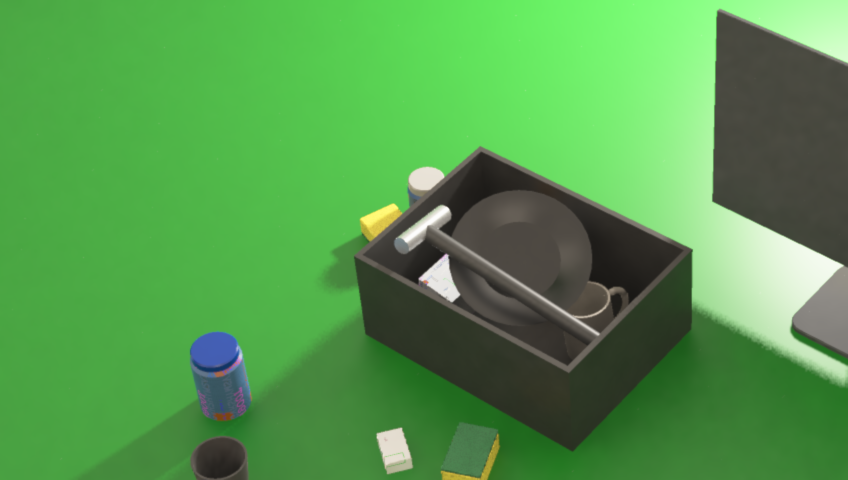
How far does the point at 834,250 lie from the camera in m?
3.028

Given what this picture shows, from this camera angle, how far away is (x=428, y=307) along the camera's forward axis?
296.9cm

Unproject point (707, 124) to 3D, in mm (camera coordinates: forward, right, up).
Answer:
(3428, 478, 195)

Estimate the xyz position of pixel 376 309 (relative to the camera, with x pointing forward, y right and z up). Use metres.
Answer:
(3.074, -0.072, -0.105)

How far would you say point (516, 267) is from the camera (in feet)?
9.956

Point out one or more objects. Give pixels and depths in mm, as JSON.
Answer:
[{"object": "jar", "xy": [220, 376], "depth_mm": 2964}, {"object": "box", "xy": [394, 450], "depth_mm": 2939}]

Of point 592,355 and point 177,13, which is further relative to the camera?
point 177,13

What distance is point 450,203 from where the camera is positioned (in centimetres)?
316.3

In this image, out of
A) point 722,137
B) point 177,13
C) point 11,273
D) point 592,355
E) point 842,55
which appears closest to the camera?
point 592,355

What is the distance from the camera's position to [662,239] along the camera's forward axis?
2.997 metres

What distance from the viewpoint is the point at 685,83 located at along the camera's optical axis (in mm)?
3510

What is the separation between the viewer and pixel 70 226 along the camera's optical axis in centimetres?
337.5

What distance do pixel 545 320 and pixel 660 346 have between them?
0.597ft

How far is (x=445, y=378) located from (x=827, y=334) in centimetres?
57.6

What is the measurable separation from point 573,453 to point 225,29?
47.18 inches

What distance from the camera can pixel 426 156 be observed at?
342.8cm

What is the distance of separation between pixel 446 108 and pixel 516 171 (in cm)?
40.7

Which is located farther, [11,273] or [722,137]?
[11,273]
